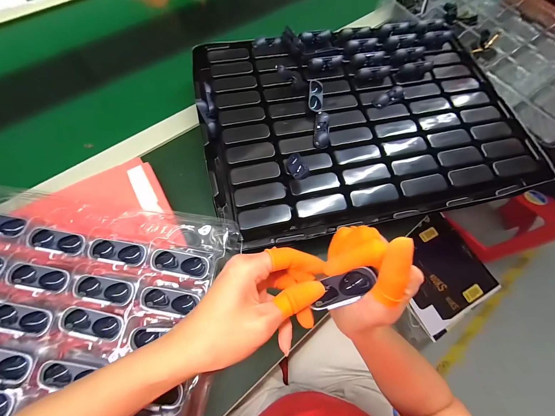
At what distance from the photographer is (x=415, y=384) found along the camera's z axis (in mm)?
271

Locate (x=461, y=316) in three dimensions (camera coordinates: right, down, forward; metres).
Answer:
(0.645, 0.381, 0.828)

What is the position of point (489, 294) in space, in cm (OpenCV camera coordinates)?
(77.8, 31.8, 87.0)

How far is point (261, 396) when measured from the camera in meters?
0.429

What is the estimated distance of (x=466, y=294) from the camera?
0.868 meters

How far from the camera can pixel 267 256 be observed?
182mm

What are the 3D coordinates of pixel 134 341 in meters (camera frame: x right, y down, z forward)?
(-0.135, 0.126, 0.224)

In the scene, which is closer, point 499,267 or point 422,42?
point 422,42

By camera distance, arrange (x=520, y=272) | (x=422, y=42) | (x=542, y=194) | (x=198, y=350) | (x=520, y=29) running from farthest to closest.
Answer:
1. (x=520, y=272)
2. (x=542, y=194)
3. (x=520, y=29)
4. (x=422, y=42)
5. (x=198, y=350)

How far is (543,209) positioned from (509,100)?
564mm

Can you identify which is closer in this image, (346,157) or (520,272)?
(346,157)

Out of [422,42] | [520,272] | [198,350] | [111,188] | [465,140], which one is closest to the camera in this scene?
[198,350]

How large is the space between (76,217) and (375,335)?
340mm

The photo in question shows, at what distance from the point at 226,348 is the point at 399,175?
0.291 metres

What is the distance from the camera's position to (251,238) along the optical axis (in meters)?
0.313

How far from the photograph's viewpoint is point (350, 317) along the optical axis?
0.181 meters

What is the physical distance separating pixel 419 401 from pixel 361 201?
0.796 feet

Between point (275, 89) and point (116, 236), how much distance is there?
0.291 meters

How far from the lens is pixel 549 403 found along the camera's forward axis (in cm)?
126.5

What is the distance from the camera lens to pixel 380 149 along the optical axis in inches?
13.01

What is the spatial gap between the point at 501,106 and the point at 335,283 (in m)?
0.430

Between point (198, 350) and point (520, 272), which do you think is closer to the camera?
point (198, 350)

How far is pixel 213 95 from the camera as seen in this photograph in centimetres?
35.4
